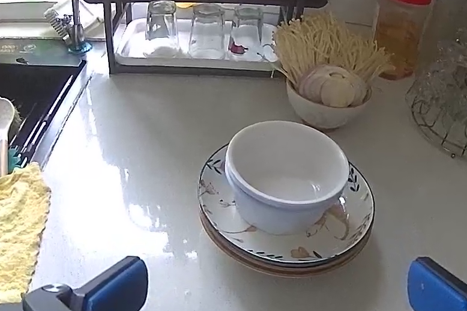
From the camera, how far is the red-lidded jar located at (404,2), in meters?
0.693m from the camera.

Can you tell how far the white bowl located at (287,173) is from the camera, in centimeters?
The camera is 48.8cm from the white bowl located at (287,173).

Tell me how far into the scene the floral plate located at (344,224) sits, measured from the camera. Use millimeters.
That's 471mm.

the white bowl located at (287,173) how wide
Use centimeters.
Roughly 11.6cm.

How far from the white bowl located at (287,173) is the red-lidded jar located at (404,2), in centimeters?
Estimated: 39.5cm.

